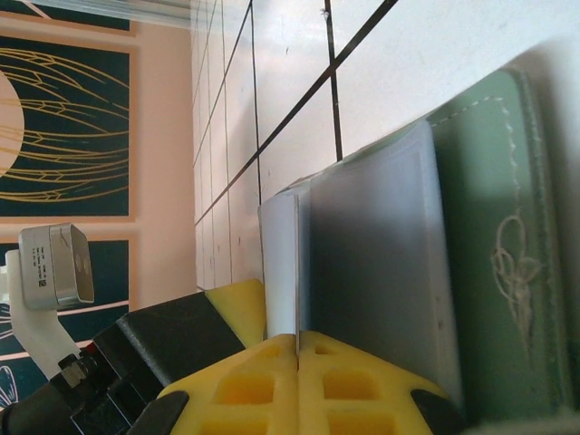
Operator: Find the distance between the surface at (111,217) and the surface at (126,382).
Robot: around 54.4 centimetres
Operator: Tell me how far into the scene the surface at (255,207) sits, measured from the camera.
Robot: around 22.3 centimetres
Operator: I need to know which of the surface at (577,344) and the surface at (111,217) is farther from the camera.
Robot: the surface at (111,217)
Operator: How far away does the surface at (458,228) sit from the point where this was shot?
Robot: around 6.4 centimetres
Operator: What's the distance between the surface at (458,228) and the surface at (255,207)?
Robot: around 16.7 centimetres
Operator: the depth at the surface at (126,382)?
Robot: around 14.0 centimetres
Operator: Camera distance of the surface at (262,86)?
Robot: around 20.6 centimetres
